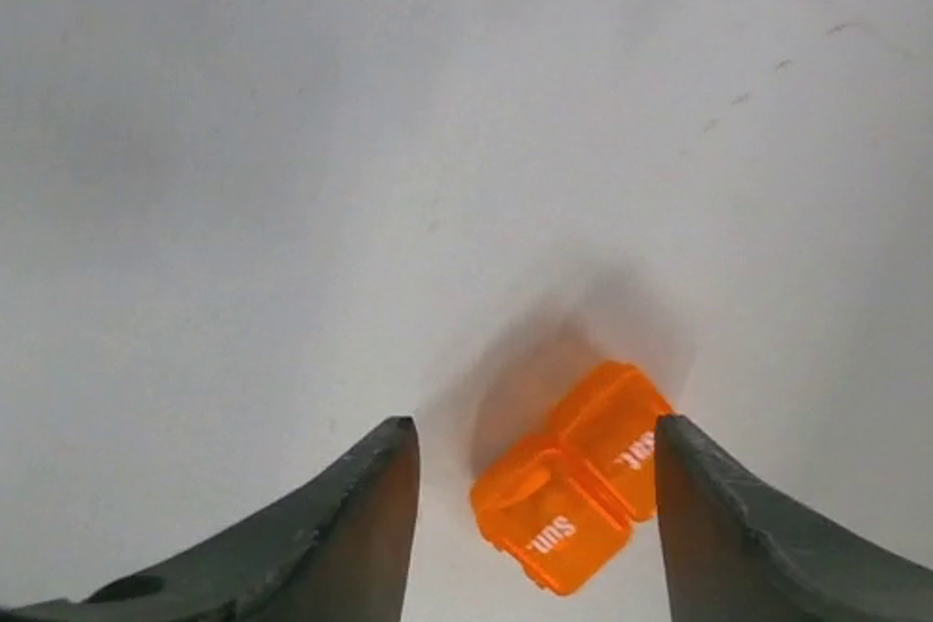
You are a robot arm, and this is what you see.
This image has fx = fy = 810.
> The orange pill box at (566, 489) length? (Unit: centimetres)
around 5.8 cm
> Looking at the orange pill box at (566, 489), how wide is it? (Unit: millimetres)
Probably around 36 mm.
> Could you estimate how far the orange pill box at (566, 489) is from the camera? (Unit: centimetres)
Maybe 21.4 cm.
